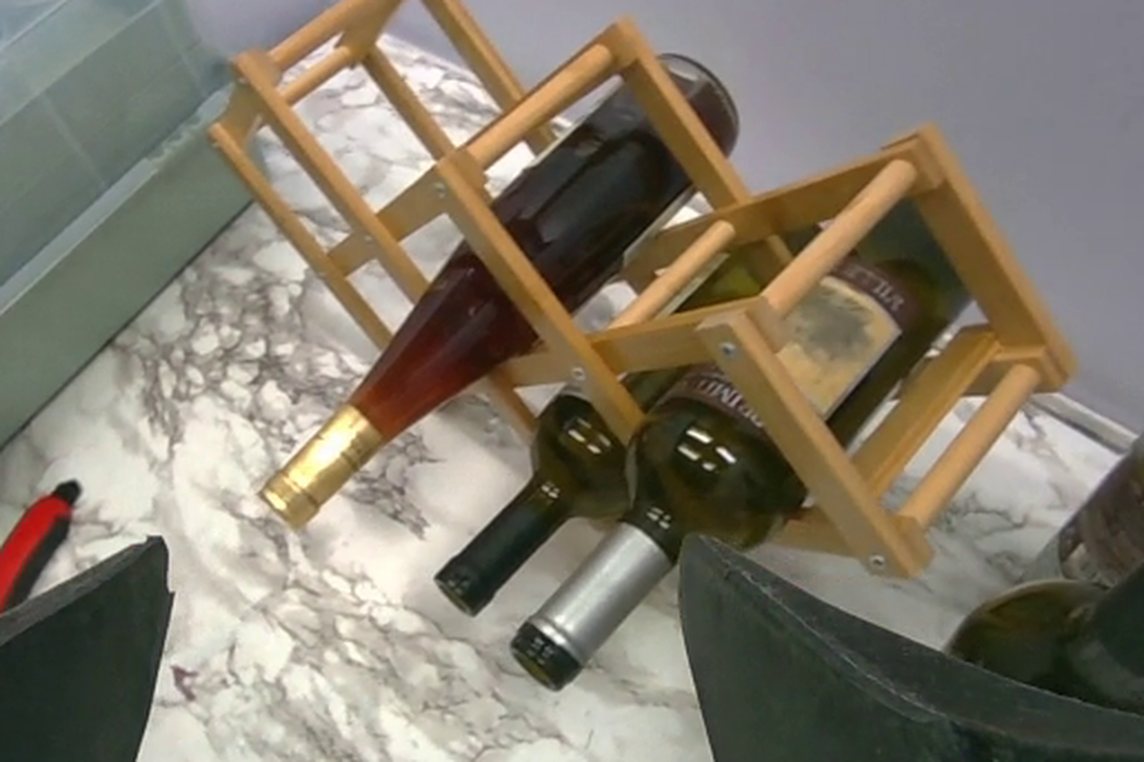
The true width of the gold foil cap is 2.7 centimetres.
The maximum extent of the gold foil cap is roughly 6.2 centimetres.
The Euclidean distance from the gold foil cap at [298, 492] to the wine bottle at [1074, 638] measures 30.7 centimetres.
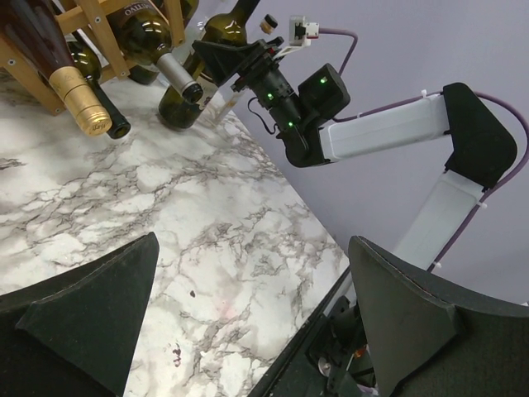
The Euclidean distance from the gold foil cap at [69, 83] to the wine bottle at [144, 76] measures 37.3 centimetres.
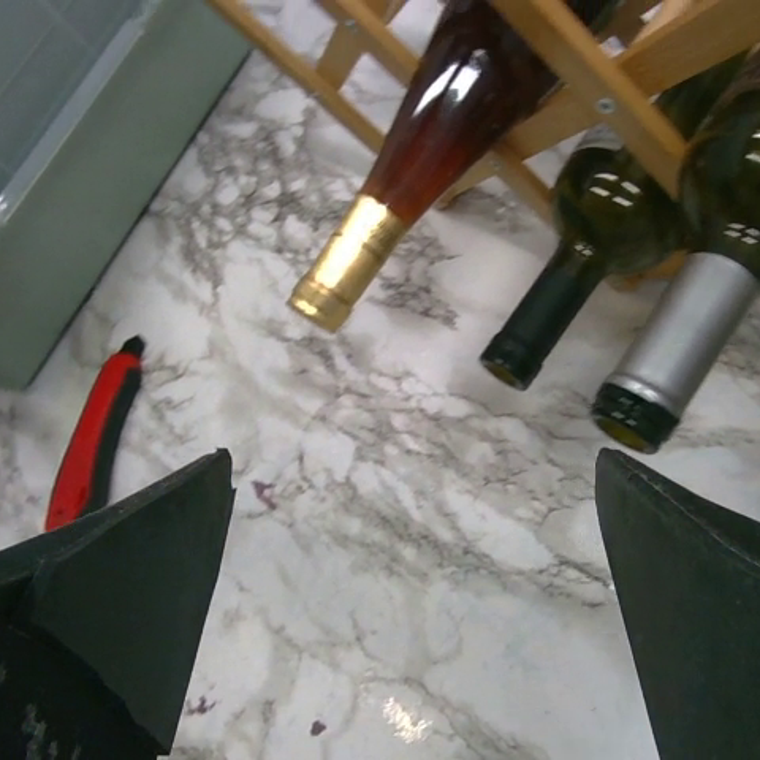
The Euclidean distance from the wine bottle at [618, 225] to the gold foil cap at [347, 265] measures 13.3 centimetres.
